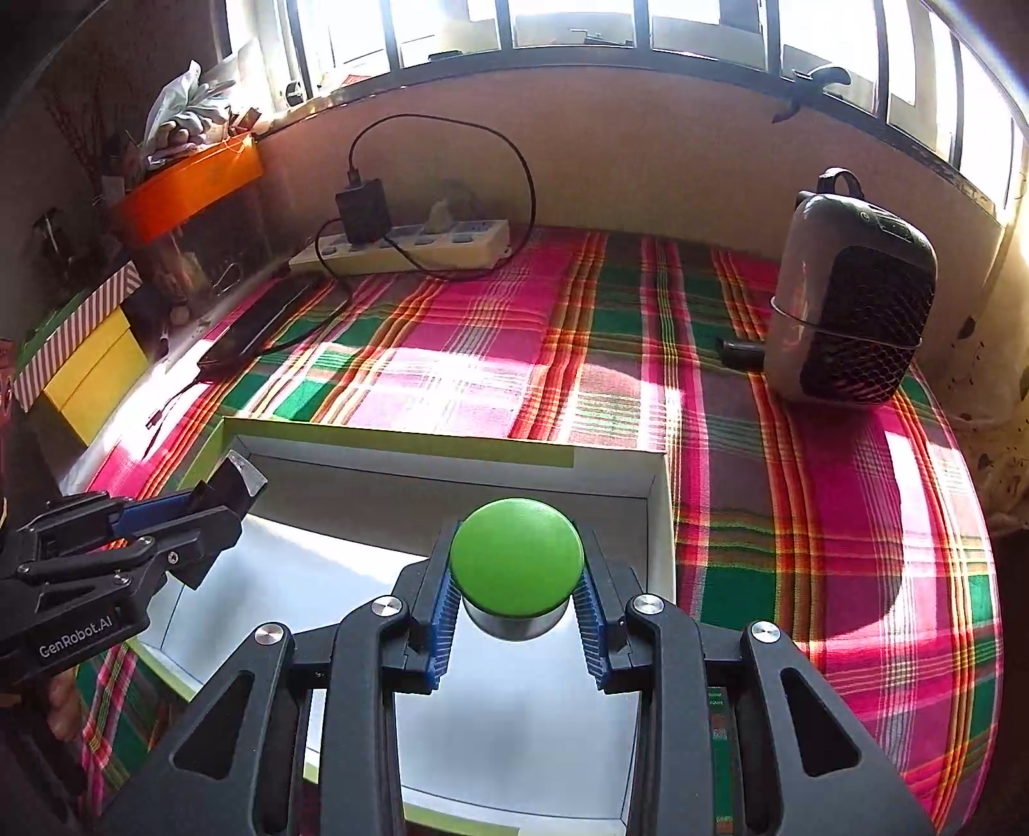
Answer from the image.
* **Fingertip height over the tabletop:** 40 millimeters
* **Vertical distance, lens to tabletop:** 161 millimeters
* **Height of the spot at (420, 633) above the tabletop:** 80 millimeters
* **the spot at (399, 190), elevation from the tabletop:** 57 millimeters
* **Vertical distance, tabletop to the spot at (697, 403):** 0 millimeters
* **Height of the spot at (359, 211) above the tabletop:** 64 millimeters
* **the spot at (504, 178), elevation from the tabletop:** 61 millimeters
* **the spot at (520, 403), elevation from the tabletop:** 0 millimeters
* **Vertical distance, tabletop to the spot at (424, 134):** 128 millimeters
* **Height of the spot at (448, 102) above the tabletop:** 164 millimeters
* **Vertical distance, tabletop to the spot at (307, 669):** 85 millimeters
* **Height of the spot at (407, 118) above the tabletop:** 153 millimeters
